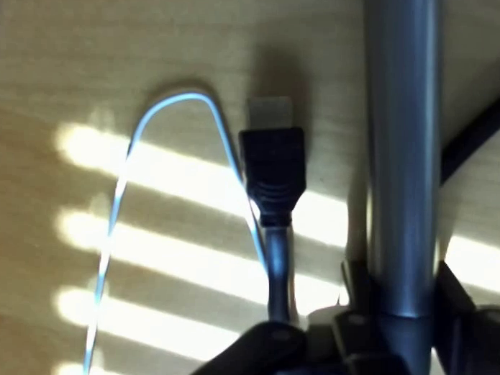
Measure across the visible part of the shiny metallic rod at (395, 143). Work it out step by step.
Physical span ≈ 1.9 cm
Edges: (368, 143), (439, 143)
Span in the image = 439 - 368 = 71 px
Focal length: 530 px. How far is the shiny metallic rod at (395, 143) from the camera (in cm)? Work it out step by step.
Depth = focal length * physical span / span in the image = 530 * 1.9 / 71 = 14.2 cm
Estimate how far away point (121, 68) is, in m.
0.17
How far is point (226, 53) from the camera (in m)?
0.17
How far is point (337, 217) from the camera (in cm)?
17.9
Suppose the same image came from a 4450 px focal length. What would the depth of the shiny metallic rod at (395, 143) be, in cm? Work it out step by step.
Depth = focal length * physical span / span in the image = 4450 * 1.9 / 71 = 119.1 cm
